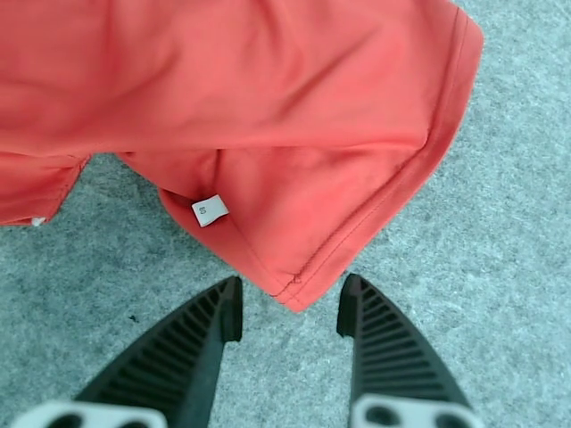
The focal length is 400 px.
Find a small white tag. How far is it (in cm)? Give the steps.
Location: (210, 209)
Edges: (195, 217), (223, 203)
Apparent span = sqrt((223 - 195)^2 + (217 - 203)^2) = 31 px
Physical span ≈ 1.5 cm
Distance from the camera = focal length * physical span / apparent span = 400 * 1.5 / 31 = 19.4 cm
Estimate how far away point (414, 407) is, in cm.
7.5
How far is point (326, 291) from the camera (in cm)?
19.4
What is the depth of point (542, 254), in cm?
23.7
